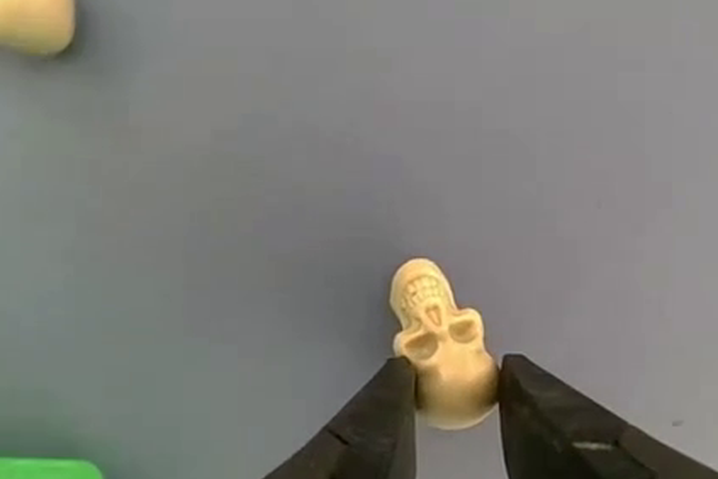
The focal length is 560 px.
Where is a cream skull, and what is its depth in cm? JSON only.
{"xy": [437, 338], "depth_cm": 10.8}
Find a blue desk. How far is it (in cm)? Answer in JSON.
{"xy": [197, 247], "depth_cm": 10.9}
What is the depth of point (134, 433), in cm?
11.7
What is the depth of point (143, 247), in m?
0.108
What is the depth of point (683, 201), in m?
0.122
